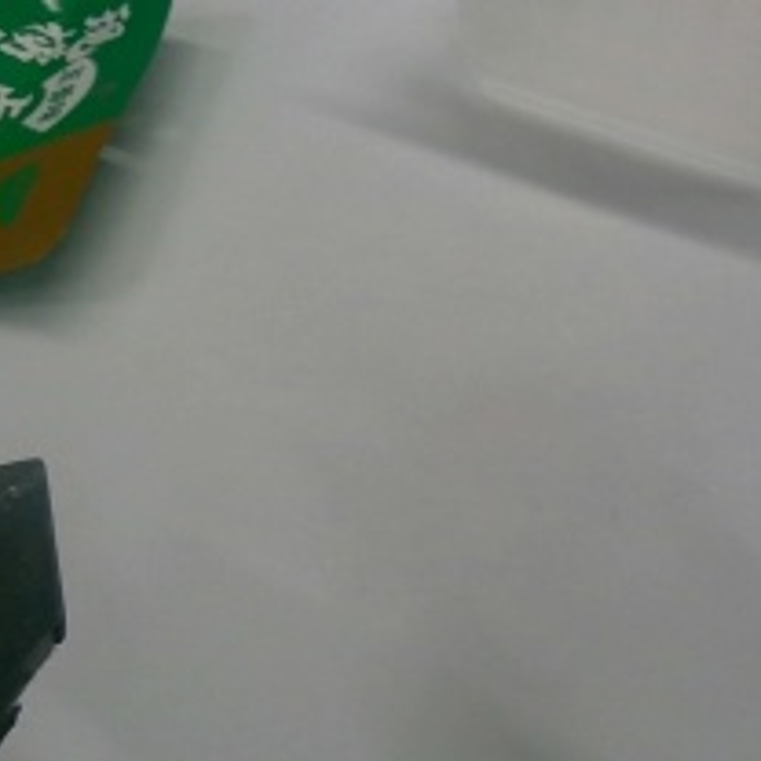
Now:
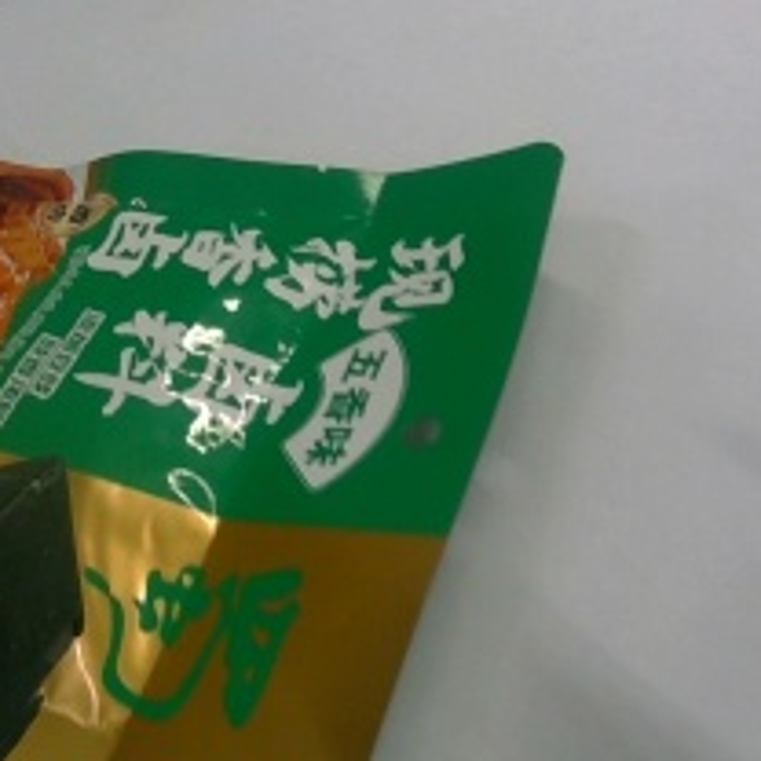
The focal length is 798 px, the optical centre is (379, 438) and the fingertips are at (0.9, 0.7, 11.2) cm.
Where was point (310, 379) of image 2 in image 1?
[36, 91]
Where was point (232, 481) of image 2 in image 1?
out of view
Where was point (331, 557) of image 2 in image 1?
[53, 152]
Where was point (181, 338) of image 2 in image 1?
out of view
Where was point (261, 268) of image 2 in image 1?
out of view
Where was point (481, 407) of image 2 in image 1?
[135, 70]
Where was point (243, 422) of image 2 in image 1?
out of view
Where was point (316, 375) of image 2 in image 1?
[40, 88]
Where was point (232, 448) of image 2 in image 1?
out of view
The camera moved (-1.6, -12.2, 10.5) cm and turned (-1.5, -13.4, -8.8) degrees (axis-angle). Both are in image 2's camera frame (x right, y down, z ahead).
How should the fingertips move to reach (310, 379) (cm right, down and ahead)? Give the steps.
Match in image 1: (36, 91)
Lens distortion: small
Corrected for the turn = (36, 91) rotated by (1.5, 13.4, 8.8) degrees = (291, 56)
Shift in y = 56 - 379 = -323 px
Pixels from centre = 56 - 438 = -382 px
Depth = (focal length * move down - pixels from centre * move ahead) / shift = (798 * (-12.2) - (-382) * 10.5) / (-323) = (-9735.6 - (-4011)) / (-323) = -5724.6 / (-323) = 17.7 cm
Right of the camera = (x - centre x) * depth / focal length = (310 - 379) * 17.7 / 798 = -1.5 cm
Down from the camera = (y - centre y) * depth / focal length = (379 - 438) * 17.7 / 798 = -1.3 cm
Offset = (right, down, depth) - fingertips = (-1.5, -1.3, 17.7) - (0.9, 0.7, 11.2) = (-2.4, -2.0, 6.5) cm
Between the fingers? no
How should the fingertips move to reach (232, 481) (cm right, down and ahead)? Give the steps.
Match in image 1: out of view, so can't triangulate
Depth by eye ≈ 16.5 cm
Right of the camera = (x - centre x) * depth / focal length = (232 - 379) * 16.5 / 798 = -3.0 cm
Down from the camera = (y - centre y) * depth / focal length = (481 - 438) * 16.5 / 798 = 0.9 cm
Offset = (right, down, depth) - fingertips = (-3.0, 0.9, 16.5) - (0.9, 0.7, 11.2) = (-3.9, 0.2, 5.3) cm
Between the fingers? no
